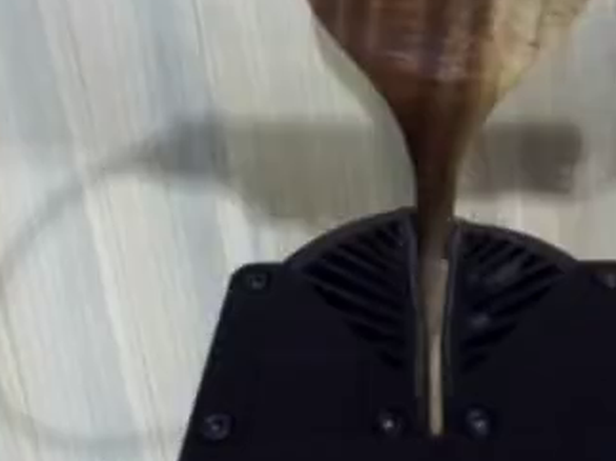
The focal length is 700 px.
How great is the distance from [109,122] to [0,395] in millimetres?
112

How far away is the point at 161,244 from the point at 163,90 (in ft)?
0.190

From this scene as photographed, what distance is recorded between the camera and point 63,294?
0.282 meters

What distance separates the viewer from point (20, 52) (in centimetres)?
26.1

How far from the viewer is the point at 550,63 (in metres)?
0.259

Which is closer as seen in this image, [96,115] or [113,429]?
[96,115]

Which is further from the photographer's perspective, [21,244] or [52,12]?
[21,244]

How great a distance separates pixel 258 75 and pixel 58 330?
0.402 ft

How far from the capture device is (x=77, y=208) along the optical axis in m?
0.274

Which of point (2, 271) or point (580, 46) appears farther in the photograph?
point (2, 271)

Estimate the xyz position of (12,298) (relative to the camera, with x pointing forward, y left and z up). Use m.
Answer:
(0.282, 0.107, -0.024)

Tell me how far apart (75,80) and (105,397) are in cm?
12.1

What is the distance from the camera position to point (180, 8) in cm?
25.6

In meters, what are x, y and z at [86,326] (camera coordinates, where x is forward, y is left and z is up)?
(0.285, 0.082, -0.036)

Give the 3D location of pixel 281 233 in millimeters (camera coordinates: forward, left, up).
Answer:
(276, 10, -1)

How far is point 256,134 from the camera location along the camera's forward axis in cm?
26.7

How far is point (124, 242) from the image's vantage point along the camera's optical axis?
0.277 metres

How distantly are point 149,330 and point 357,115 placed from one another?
0.115m

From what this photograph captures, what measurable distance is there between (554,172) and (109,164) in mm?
170

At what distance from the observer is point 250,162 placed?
26.9cm

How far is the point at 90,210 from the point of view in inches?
10.79
